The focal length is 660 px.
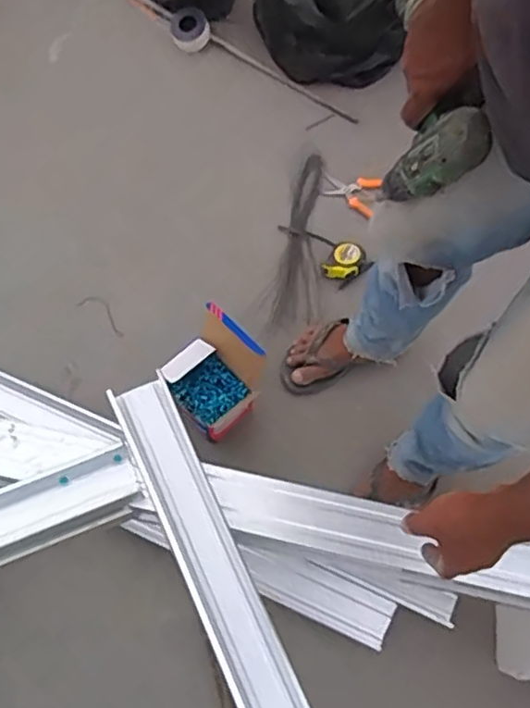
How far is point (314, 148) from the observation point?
4.744 feet

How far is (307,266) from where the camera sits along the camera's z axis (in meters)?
1.327

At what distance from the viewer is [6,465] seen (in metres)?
0.869

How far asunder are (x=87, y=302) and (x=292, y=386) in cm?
44.4

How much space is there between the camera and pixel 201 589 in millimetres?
799

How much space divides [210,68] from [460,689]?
1376 millimetres

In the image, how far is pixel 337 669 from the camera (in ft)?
3.646

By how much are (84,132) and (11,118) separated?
0.161 meters

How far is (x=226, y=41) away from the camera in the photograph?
153.6 cm

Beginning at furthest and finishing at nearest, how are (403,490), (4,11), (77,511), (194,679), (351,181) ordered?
(4,11) → (351,181) → (403,490) → (194,679) → (77,511)

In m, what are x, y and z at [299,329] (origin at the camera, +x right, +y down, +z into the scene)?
(0.066, -0.046, 1.267)

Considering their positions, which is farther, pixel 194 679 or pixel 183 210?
pixel 183 210

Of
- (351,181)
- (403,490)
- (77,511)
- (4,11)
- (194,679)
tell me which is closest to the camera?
(77,511)

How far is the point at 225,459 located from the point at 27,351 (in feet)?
1.404

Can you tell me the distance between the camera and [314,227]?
136.6cm

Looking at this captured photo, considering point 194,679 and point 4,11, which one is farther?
point 4,11

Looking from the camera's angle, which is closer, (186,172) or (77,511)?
(77,511)

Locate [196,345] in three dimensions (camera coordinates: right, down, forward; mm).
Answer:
(-118, -14, 1135)

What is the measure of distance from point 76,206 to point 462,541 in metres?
1.124

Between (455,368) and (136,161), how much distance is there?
0.937 meters

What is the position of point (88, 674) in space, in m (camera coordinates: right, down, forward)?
(-0.263, 0.476, 0.963)

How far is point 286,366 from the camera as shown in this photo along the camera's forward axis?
1.224 metres

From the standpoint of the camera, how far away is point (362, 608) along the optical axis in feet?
3.219
